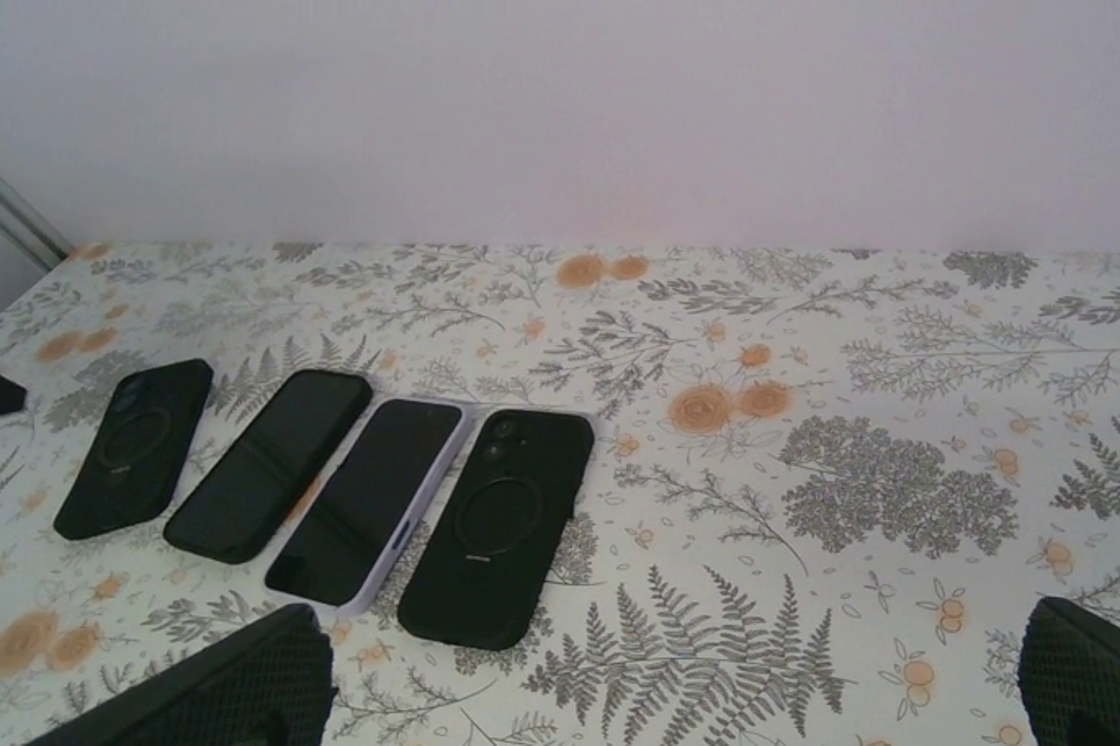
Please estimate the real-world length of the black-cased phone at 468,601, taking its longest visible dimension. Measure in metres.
0.150 meters
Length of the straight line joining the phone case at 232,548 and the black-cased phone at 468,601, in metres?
0.169 meters
